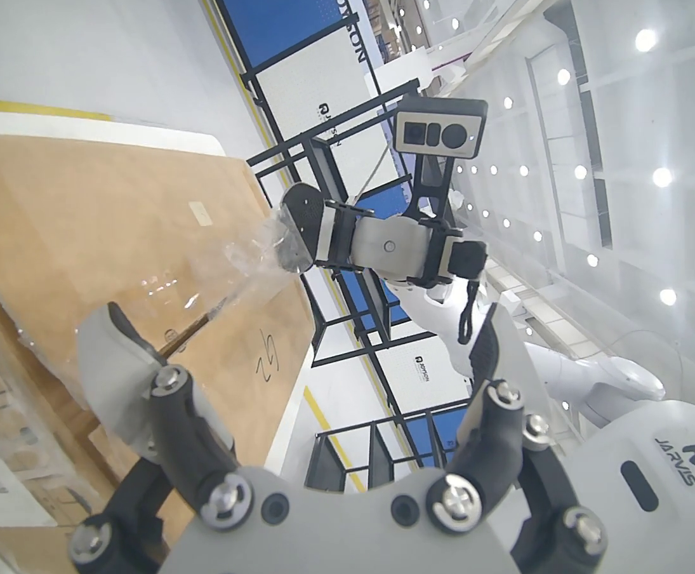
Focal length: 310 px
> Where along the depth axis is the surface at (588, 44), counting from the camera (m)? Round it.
about 3.4 m
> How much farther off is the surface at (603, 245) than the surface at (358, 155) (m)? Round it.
about 1.2 m
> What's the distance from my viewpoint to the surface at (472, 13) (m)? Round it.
about 4.2 m
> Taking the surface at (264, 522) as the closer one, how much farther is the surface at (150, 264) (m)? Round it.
about 0.1 m
